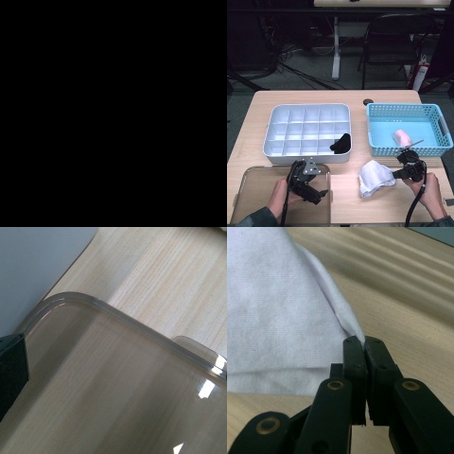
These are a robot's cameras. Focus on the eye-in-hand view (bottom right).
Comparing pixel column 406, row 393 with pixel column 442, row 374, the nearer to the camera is pixel column 406, row 393.
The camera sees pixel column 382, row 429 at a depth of 13.1 centimetres.
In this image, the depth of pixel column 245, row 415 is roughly 15.0 centimetres.
